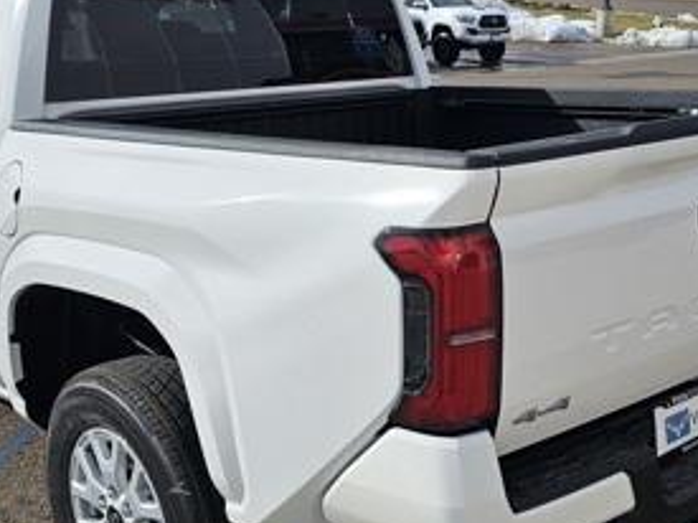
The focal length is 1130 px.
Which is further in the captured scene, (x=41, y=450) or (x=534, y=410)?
(x=41, y=450)

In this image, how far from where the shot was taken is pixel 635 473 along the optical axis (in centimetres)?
246

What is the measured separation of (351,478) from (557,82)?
19.4 metres

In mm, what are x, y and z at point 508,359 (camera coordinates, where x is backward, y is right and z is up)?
(-2233, 319, -195)

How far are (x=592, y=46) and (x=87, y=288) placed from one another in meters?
30.7

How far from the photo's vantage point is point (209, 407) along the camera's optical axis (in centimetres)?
258

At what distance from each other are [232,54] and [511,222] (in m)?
2.10

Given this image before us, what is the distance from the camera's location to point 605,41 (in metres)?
33.4

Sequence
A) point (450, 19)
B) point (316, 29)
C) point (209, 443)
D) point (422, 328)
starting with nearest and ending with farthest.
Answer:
1. point (422, 328)
2. point (209, 443)
3. point (316, 29)
4. point (450, 19)

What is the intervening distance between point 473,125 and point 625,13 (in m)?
41.6

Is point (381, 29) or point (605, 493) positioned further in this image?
point (381, 29)

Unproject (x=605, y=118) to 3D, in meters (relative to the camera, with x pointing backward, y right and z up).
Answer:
(-3.94, 0.90, 0.50)

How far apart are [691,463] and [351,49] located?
7.38 feet

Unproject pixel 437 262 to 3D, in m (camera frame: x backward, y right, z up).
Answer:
(-2.15, 0.17, 0.00)

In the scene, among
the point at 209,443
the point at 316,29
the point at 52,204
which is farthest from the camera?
the point at 316,29

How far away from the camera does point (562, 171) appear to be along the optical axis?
2.25 m

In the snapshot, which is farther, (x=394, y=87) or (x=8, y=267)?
(x=394, y=87)

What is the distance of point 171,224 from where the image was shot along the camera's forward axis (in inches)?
106

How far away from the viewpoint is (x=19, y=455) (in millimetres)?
4490

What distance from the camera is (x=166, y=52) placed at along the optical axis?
389cm

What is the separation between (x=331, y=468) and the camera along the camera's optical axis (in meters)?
2.35

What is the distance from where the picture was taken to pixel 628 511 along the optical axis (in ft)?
8.03

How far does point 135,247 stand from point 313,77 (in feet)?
5.29
